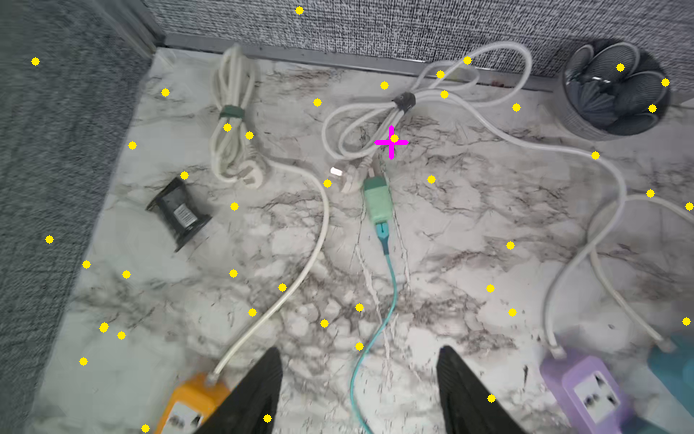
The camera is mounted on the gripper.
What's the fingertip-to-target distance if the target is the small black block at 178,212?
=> about 29.2 centimetres
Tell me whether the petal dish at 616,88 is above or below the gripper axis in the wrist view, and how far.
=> 9.1 centimetres up
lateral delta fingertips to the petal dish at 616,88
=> 31.3 centimetres right
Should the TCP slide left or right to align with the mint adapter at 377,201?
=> right
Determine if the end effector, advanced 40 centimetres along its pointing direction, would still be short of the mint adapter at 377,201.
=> no
